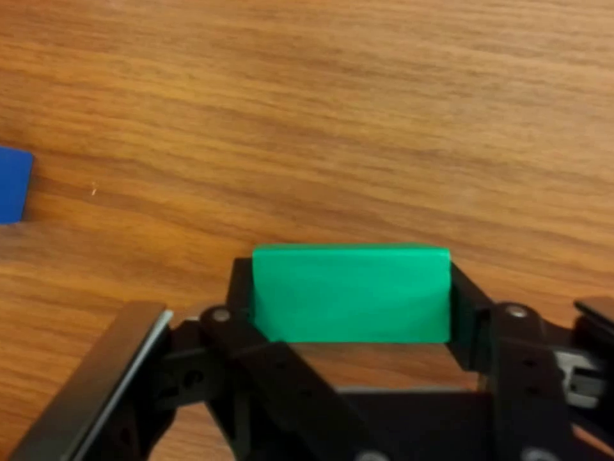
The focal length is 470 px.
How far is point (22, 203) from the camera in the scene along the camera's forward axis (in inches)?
7.26

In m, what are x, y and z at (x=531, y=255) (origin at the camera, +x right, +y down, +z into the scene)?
(0.081, 0.009, 0.179)

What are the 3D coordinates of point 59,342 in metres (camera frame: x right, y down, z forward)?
(-0.104, 0.047, 0.189)

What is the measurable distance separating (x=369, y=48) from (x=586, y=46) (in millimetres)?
75

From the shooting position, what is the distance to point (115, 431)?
8.4cm

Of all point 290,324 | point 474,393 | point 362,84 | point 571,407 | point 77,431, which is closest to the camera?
point 77,431

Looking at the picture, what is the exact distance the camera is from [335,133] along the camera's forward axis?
0.592 ft

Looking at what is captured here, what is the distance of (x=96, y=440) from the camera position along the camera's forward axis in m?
0.08

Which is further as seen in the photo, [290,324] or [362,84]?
[362,84]

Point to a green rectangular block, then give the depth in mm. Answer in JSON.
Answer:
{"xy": [348, 287], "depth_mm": 153}

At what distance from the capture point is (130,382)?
93 millimetres

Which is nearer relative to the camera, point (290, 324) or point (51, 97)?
point (290, 324)

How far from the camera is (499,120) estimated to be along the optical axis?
17.8cm

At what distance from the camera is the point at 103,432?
0.08 metres

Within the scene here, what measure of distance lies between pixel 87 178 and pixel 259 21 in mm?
93

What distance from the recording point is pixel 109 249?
0.19 m

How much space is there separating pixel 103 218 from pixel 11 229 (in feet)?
0.14

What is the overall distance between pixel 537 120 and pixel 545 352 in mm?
104
